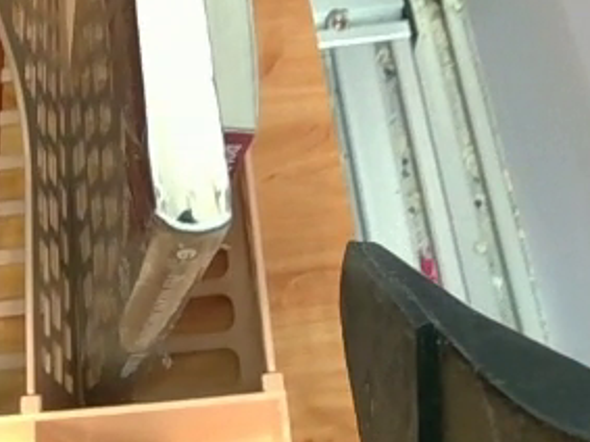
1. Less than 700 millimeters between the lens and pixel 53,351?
Yes.
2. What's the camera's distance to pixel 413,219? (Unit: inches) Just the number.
17.5
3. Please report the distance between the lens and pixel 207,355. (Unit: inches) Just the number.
15.2
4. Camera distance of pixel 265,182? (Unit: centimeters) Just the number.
41.8
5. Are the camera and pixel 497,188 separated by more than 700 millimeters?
No.
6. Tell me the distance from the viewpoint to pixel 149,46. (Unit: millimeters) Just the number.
196
